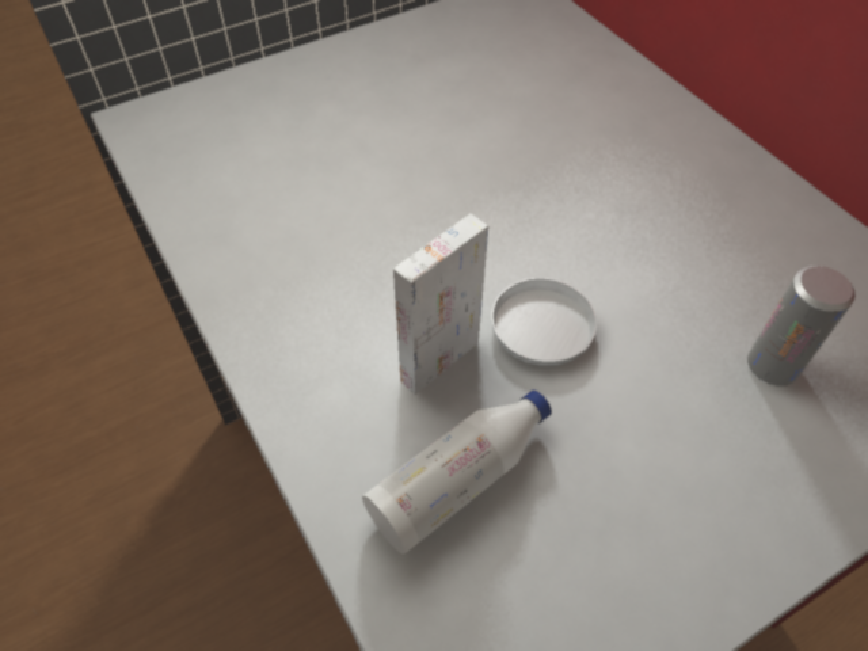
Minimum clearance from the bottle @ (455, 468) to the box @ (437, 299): 0.068 m
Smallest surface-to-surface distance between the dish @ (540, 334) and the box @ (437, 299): 0.016 m
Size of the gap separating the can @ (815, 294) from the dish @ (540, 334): 0.159 m
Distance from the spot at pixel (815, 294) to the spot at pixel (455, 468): 0.356 m
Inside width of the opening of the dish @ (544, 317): 0.108 m
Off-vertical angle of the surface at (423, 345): 0 degrees
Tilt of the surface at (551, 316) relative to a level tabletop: 0 degrees
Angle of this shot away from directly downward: 37 degrees
